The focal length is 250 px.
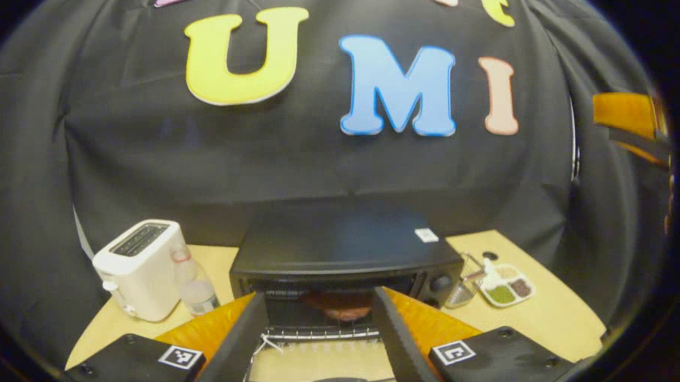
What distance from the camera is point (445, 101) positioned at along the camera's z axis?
0.59 metres

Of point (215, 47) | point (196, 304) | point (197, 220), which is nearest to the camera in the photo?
point (196, 304)

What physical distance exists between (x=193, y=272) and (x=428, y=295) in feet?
1.18

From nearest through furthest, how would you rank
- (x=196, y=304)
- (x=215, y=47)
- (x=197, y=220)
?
(x=196, y=304)
(x=215, y=47)
(x=197, y=220)

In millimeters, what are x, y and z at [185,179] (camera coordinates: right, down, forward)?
(-407, -33, 541)

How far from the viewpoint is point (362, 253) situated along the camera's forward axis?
1.090 feet

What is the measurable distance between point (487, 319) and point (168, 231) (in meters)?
0.71

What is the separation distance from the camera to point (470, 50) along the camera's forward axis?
55.5cm

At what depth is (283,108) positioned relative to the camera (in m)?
0.53

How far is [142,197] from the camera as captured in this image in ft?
1.74

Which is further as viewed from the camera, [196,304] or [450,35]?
[450,35]

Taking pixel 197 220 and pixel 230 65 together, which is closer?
pixel 230 65

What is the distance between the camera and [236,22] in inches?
17.16

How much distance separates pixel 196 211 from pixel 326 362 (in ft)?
1.75

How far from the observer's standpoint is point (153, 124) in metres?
0.47

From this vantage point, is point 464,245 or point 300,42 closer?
point 300,42

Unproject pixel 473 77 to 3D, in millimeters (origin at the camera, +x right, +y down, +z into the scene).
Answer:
(425, -387, 583)

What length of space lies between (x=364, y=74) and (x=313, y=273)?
0.52 m

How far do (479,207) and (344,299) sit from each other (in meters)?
0.61

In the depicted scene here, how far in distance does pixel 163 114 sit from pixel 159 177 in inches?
7.71

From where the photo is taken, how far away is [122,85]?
40.6 cm

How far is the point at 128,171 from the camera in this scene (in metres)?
0.49

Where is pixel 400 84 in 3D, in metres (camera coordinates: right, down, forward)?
(0.165, -0.312, 0.557)
